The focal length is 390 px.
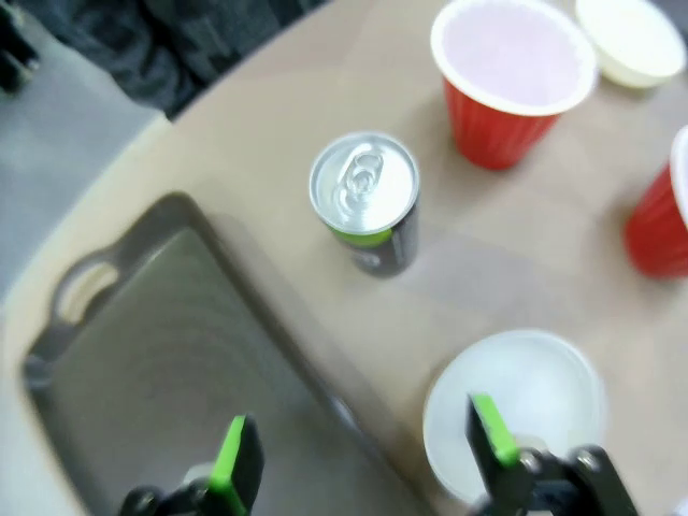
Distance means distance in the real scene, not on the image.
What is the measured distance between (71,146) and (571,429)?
6.183 ft

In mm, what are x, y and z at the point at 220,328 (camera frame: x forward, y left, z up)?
(274, 83, -45)

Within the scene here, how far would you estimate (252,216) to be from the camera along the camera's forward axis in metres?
0.294

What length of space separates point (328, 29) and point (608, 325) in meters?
0.366

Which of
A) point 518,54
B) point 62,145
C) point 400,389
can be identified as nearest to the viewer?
point 518,54

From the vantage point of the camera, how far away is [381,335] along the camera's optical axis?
0.269m

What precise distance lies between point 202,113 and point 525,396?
35.4 cm

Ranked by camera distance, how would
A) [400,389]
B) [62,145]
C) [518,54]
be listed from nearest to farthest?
[518,54] < [400,389] < [62,145]

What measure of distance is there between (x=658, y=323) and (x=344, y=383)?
0.903ft

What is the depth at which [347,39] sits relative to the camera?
328 mm

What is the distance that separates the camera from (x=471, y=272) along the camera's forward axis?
0.274m

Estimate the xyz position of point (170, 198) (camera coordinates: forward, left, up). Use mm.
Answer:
(285, 130, 54)

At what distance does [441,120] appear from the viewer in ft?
0.990

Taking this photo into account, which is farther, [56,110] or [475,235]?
[56,110]

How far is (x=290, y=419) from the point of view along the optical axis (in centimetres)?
25.6

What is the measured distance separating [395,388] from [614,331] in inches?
7.32

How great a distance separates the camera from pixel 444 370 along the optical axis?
25.9 centimetres

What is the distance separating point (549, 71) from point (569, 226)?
0.138 m

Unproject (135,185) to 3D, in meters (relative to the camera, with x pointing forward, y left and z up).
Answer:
(0.310, 0.176, 0.072)

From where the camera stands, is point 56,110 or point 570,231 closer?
point 570,231

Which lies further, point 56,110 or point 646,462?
point 56,110

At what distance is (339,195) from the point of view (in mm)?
169

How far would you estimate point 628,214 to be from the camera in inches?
10.72
